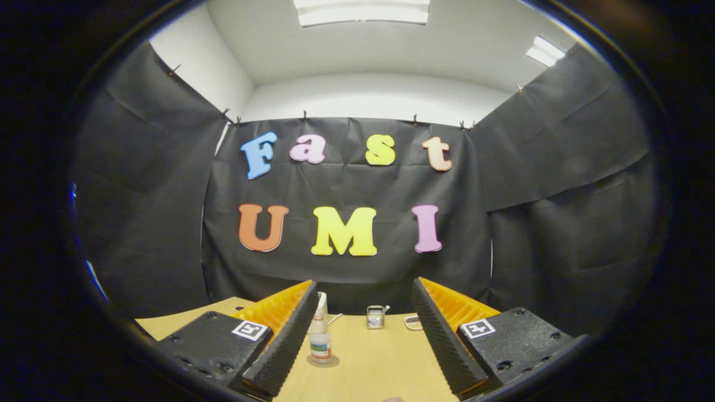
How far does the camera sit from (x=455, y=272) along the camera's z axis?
97.9 centimetres

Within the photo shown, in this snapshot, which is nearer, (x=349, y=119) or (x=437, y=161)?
(x=437, y=161)

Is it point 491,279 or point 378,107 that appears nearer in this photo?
point 491,279

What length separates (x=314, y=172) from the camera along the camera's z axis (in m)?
1.207

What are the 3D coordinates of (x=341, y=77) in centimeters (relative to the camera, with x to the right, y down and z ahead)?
(-24.1, -196.2, 227.2)

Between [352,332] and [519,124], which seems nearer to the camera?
[352,332]

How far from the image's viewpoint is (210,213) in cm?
110.6

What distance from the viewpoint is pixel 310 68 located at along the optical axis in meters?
2.218

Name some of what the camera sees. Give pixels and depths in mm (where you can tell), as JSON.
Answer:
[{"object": "wooden table", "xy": [376, 365]}, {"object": "small glass cup", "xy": [375, 316]}, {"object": "small clear bottle", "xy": [320, 339]}, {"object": "flat round coaster", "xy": [413, 321], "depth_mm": 697}]

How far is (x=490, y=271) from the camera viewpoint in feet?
3.137

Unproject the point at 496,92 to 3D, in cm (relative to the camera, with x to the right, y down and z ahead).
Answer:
(213.1, -195.0, 207.0)

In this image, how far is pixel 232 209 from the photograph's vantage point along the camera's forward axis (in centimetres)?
114.7

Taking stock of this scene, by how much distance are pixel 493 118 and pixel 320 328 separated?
1710mm

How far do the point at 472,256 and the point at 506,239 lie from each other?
0.237m

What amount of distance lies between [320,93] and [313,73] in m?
0.643

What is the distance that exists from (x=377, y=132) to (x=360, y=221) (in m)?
0.733

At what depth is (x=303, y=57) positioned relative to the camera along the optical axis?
2.016 metres

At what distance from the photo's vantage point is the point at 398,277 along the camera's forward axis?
0.975 metres
